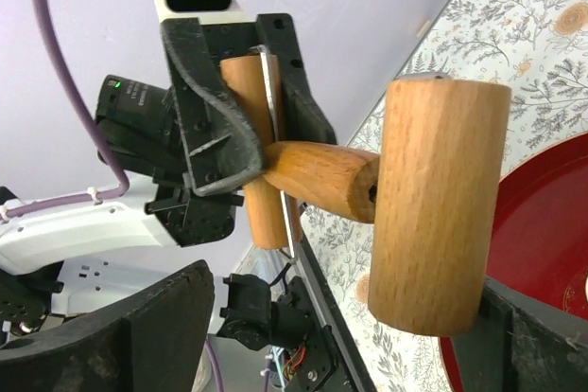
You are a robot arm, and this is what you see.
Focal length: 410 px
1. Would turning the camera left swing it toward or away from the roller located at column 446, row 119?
Away from.
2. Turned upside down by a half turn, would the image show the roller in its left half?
Yes.
